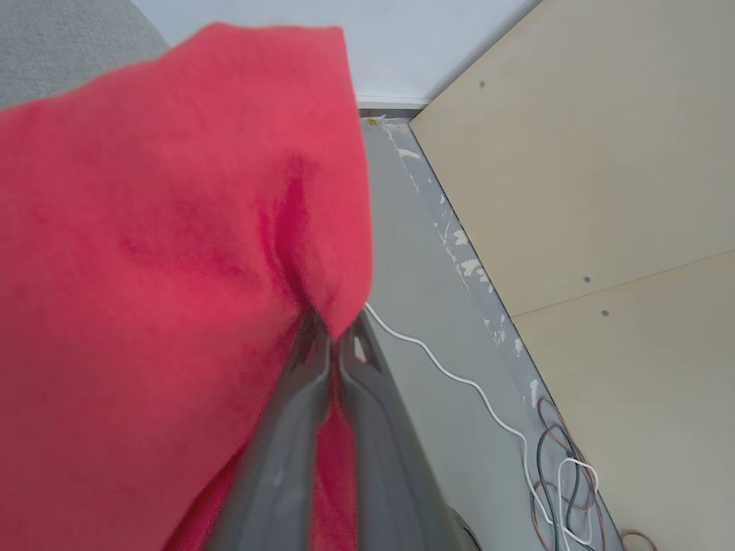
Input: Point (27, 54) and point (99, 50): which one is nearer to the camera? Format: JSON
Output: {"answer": "point (27, 54)"}
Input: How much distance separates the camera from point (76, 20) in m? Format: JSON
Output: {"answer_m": 0.228}
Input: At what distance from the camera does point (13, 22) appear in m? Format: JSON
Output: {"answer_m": 0.198}
